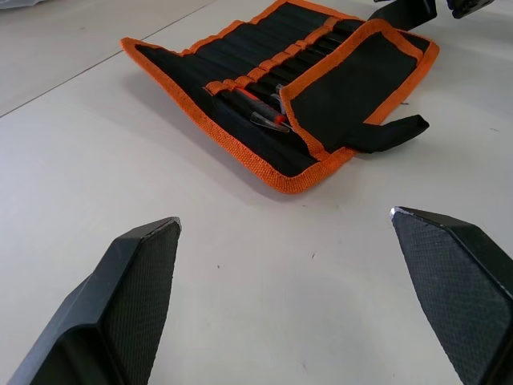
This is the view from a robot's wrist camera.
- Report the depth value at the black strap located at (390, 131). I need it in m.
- 0.195 m
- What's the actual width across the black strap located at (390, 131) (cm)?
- 1.6 cm
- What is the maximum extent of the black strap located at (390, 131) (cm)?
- 5.4 cm
